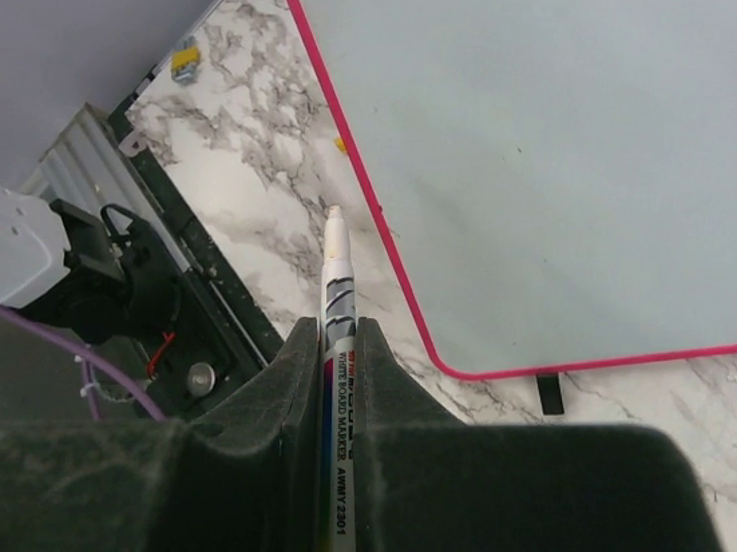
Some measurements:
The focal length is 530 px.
the surface at (8, 433) range from camera (centimetres) ... 3.5
spatial distance the surface at (194, 147) to the surface at (331, 334) (centimetres) ... 45.8
range to the surface at (442, 186) (centimetres) ... 27.5
